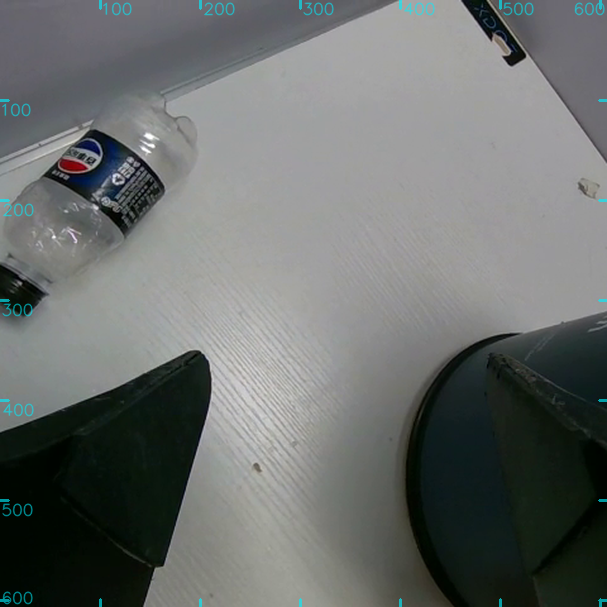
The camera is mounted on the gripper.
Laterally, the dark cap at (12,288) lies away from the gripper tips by 18.8 centimeters left.
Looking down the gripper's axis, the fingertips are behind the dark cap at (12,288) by 9.6 centimeters.
